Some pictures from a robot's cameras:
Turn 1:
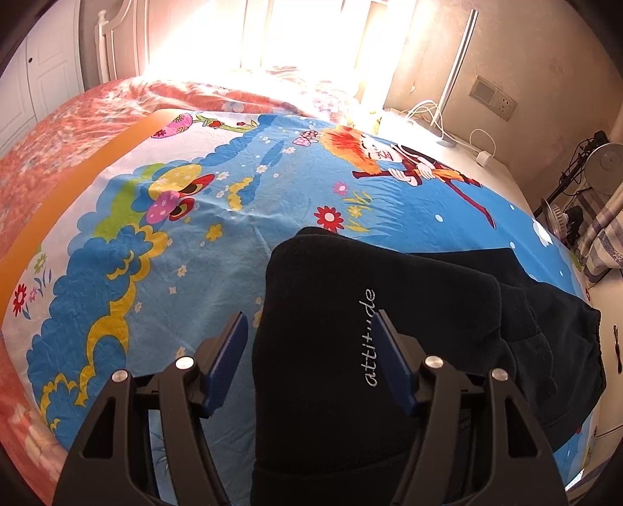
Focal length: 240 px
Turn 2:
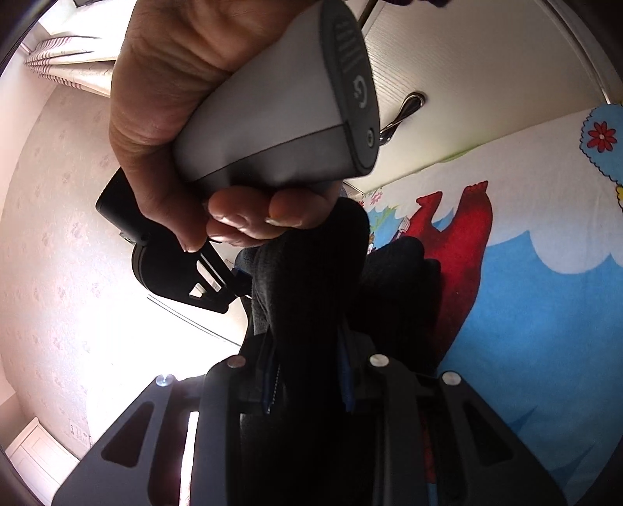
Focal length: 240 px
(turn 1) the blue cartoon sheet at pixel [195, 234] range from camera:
23.0 centimeters.
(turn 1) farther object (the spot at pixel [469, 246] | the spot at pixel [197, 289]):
The spot at pixel [469, 246].
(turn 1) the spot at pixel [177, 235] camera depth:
22.7 centimeters.
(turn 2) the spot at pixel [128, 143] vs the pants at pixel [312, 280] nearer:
The spot at pixel [128, 143].
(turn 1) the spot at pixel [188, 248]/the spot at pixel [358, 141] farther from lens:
The spot at pixel [358, 141].
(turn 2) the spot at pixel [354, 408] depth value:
6.5 centimeters.
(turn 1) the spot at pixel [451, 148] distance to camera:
54.1 centimeters.
